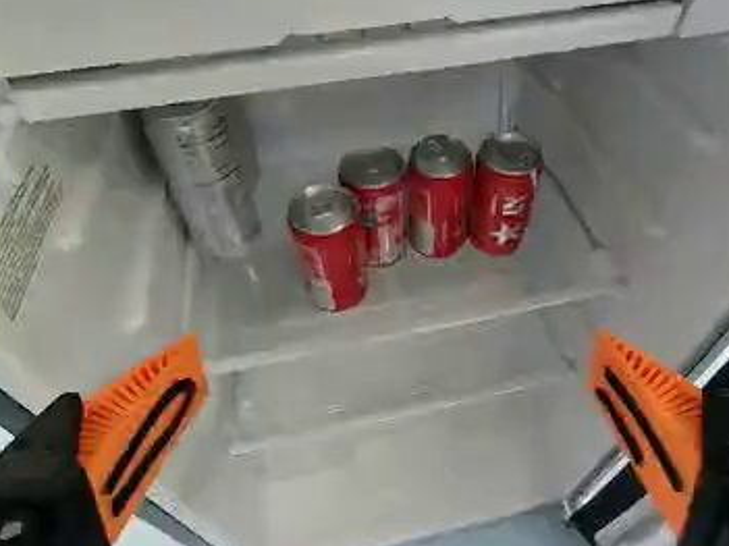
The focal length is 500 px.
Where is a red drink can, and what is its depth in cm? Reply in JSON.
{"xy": [509, 160], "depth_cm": 41.1}
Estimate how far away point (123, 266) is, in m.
0.340
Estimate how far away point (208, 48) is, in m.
0.218
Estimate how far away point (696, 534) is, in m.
0.118
